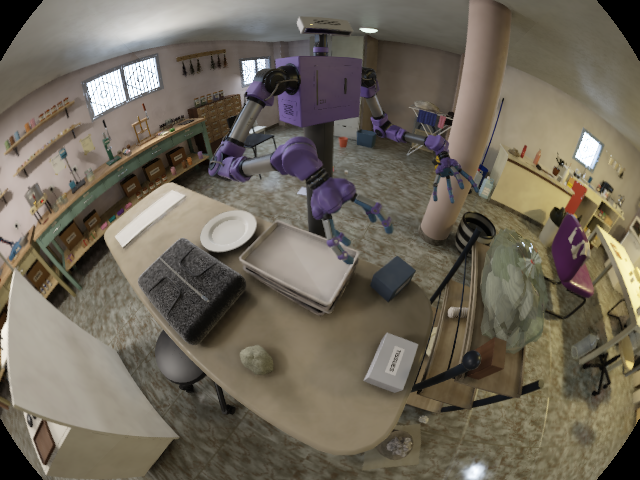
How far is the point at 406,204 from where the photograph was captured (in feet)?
7.56

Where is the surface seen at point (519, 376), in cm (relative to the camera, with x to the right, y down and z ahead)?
(68.9, 47.1, 43.0)

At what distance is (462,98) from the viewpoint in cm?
104.0

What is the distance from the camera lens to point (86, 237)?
4.844 feet

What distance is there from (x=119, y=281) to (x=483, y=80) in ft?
11.15

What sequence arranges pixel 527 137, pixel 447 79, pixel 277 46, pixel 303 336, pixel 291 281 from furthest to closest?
pixel 277 46
pixel 447 79
pixel 527 137
pixel 291 281
pixel 303 336

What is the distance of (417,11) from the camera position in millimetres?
1030

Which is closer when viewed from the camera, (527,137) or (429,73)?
(527,137)

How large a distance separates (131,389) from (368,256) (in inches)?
81.42

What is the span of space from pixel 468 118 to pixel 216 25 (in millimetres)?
2740

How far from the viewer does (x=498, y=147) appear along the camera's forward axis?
2.43 m

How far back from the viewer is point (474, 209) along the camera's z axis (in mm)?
2288

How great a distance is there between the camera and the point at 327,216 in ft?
1.71

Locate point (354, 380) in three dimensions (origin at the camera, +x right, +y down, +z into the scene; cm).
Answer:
(9.6, 39.1, 52.3)

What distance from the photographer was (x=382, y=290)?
0.69 m

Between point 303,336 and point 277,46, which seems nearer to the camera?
point 303,336

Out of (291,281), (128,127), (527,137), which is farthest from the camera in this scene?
(527,137)

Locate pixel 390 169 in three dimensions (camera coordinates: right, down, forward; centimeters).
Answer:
(99.1, -99.1, 288.8)

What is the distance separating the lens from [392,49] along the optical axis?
2.66 metres

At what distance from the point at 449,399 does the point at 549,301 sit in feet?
6.17

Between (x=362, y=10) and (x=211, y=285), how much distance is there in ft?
8.45

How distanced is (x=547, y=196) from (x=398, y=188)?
88.00 inches

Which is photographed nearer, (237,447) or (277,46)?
(237,447)
